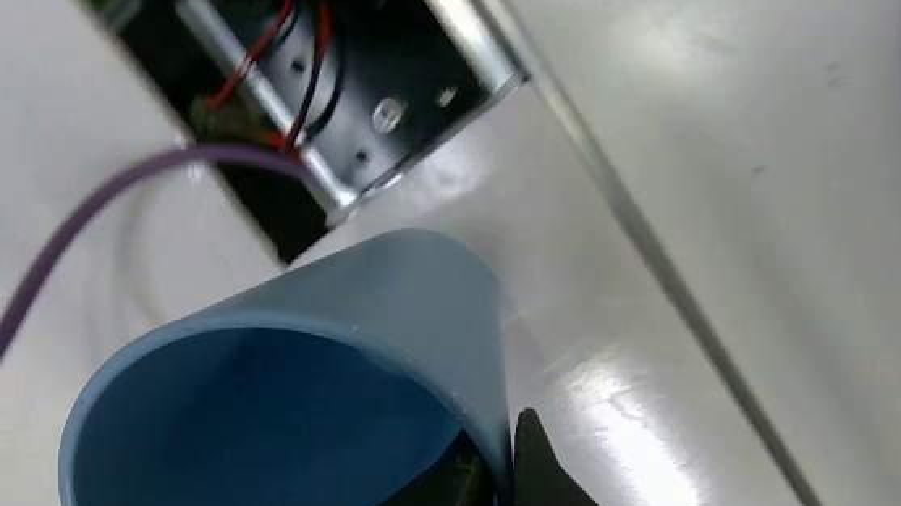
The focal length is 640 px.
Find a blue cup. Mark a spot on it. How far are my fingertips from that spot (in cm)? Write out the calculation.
Where the fingertips would meet: pixel (507, 423), depth ≈ 14.9 cm
Blue cup: pixel (285, 406), depth ≈ 17.9 cm
Forward = object depth - fingertip depth = 17.9 - 14.9 = 3.0 cm
Right of the fingertips ≈ -6.4 cm
Down from the fingertips ≈ -0.1 cm
Straight-line distance = sqrt(forward^2 + right^2 + down^2) = sqrt(3.0^2 + (-6.4)^2 + (-0.1)^2) = 7.1 cm
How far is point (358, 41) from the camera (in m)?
0.235
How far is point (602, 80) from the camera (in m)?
0.236
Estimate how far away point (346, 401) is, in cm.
19.6
